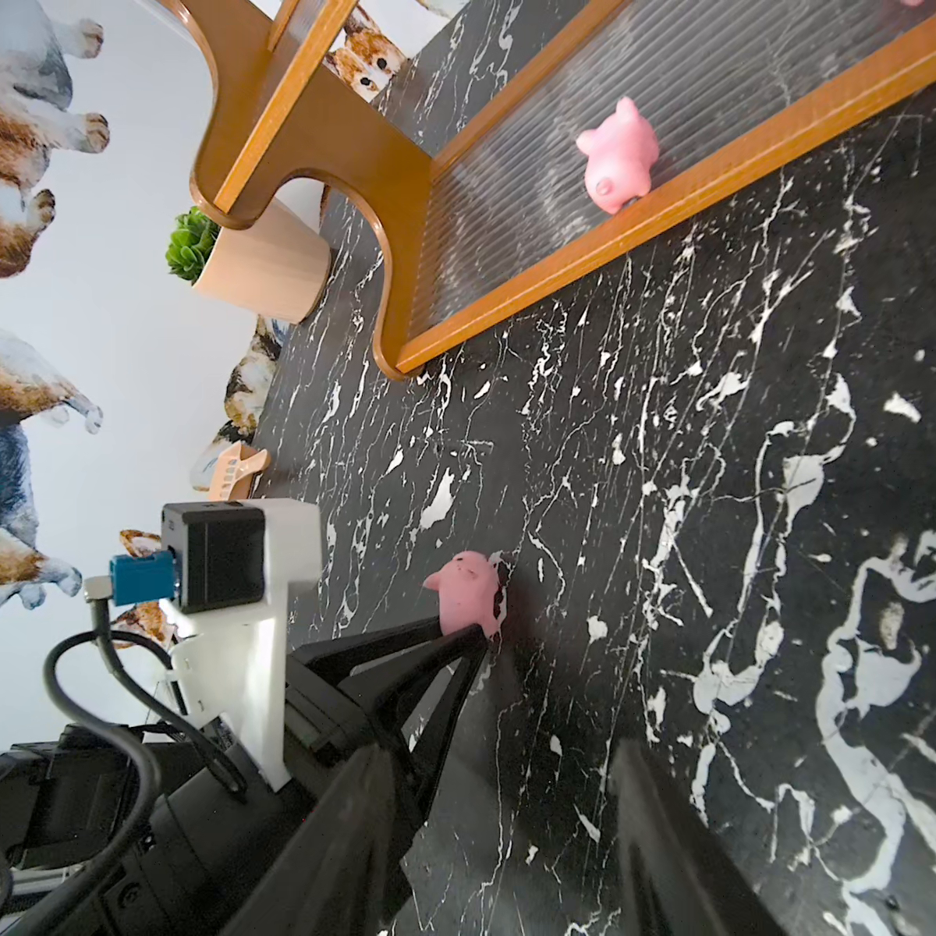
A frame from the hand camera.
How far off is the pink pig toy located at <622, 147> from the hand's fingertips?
Roughly 24.6 cm
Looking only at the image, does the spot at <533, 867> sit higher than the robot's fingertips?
No
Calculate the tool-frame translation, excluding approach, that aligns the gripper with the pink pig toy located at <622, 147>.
Right: 5.2 cm, then up: 10.6 cm
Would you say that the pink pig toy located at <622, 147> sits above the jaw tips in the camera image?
Yes
